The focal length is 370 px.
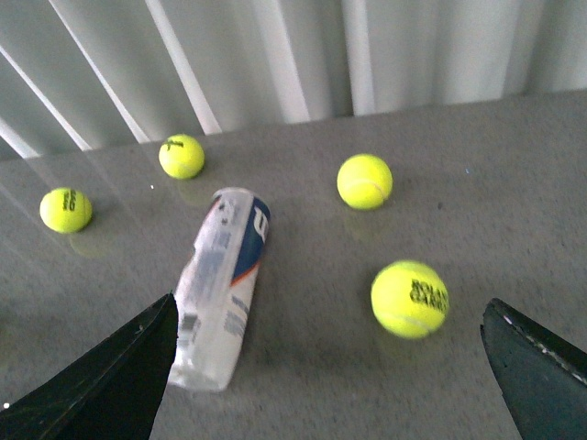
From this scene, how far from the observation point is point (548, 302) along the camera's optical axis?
1.119 feet

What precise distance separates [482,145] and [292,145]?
0.944ft

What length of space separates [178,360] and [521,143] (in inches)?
20.02

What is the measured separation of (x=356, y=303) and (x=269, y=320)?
94 millimetres

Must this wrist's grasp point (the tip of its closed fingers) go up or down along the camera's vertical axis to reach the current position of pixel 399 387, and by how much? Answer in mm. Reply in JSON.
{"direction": "down", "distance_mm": 121}

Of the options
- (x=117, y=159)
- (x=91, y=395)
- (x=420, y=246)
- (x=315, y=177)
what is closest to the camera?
(x=91, y=395)

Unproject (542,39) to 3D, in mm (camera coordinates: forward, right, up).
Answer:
(550, 378, 281)

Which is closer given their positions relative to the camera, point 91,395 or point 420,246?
point 91,395

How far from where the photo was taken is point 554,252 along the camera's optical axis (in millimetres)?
376

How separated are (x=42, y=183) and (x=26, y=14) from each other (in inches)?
11.45

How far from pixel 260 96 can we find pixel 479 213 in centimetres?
42.0

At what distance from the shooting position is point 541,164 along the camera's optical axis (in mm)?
465

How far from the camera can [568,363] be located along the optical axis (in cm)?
7.2

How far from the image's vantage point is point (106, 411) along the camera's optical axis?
70 millimetres

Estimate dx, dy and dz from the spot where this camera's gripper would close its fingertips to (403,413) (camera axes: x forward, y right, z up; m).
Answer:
(0.204, 0.084, -0.137)

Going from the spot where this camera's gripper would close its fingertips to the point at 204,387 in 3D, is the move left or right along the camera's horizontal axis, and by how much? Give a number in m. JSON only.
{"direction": "left", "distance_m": 0.089}

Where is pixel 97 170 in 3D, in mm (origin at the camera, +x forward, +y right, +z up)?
(688, -372, 101)

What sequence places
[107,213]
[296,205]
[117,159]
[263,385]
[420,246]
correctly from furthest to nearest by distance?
[117,159], [107,213], [296,205], [420,246], [263,385]

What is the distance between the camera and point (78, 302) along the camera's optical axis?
1.538 ft

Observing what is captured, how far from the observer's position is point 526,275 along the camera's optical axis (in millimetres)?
365

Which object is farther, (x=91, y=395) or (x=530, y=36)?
(x=530, y=36)

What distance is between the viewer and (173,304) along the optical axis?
100 millimetres

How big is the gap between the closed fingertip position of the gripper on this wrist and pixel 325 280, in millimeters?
312

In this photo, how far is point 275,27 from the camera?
0.531 metres

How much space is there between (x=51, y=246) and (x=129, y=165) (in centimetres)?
19.7

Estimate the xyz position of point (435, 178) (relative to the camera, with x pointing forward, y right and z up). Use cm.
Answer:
(48.7, 18.9, 6.2)

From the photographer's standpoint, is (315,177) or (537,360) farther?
(315,177)
